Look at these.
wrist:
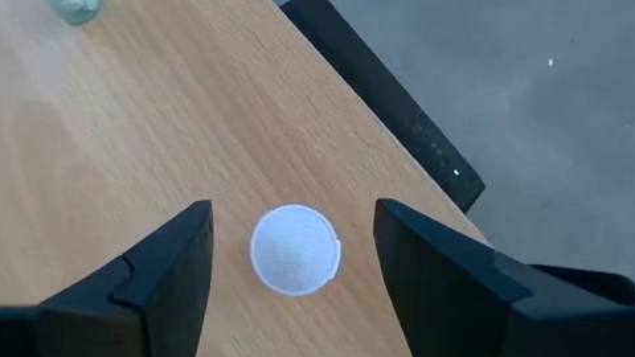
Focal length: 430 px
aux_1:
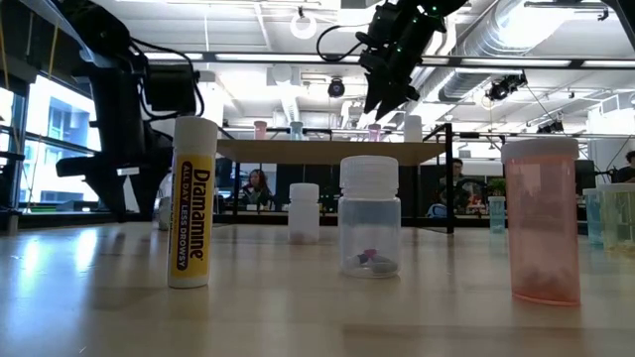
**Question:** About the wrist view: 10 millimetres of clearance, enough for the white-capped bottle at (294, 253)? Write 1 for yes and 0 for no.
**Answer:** 0

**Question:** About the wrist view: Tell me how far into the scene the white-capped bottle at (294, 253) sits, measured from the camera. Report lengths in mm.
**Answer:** 126 millimetres.

